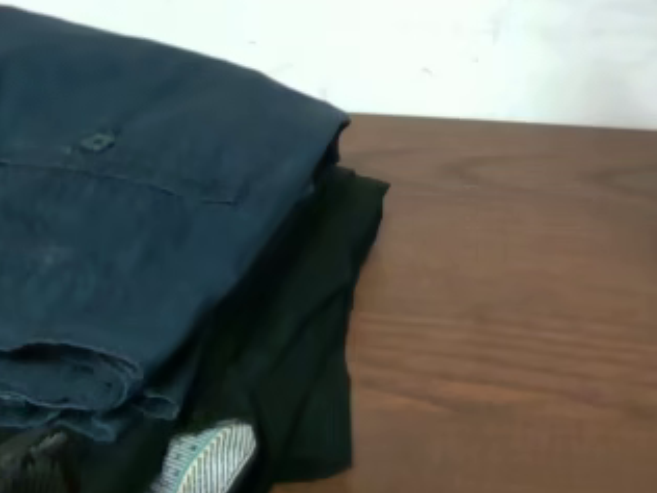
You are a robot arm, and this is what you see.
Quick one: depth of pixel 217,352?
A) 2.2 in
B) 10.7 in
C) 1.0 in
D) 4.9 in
B
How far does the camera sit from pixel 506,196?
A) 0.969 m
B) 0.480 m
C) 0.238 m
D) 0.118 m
B
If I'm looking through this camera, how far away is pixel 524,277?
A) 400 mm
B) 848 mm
A
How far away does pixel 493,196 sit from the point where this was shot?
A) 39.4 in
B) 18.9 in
B
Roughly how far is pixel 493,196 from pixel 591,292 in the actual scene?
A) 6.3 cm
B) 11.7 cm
B
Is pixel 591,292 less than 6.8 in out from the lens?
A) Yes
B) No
B
